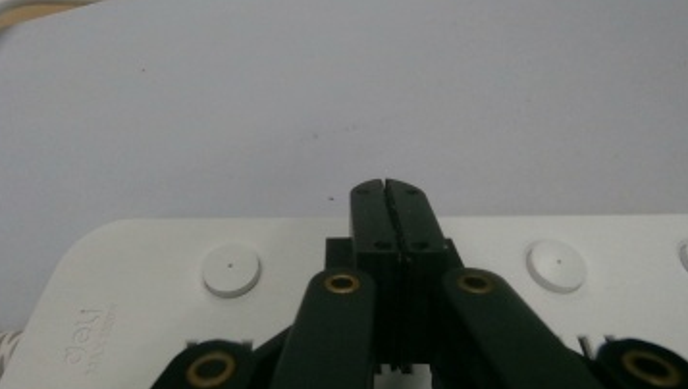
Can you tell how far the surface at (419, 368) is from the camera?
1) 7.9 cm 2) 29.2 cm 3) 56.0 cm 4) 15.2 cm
1) 7.9 cm
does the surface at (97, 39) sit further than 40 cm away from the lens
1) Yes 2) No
2) No
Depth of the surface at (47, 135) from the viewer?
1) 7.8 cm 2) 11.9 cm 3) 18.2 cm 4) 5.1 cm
3) 18.2 cm
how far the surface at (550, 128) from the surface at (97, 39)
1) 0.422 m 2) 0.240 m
2) 0.240 m
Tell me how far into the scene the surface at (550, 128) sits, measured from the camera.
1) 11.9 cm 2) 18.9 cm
2) 18.9 cm
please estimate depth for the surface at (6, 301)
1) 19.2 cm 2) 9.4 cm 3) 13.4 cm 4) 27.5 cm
3) 13.4 cm
